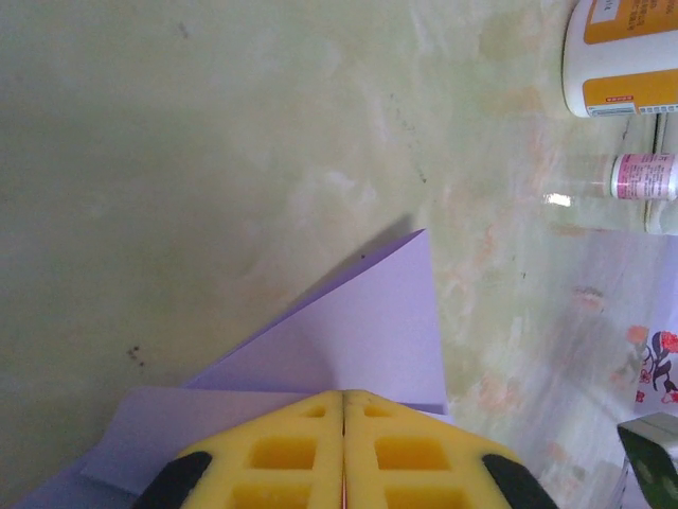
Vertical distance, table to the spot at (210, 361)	0.00 m
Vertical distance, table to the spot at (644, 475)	0.05 m
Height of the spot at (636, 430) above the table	0.04 m
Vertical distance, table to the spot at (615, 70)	0.02 m
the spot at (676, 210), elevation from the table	0.02 m
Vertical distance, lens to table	0.06 m
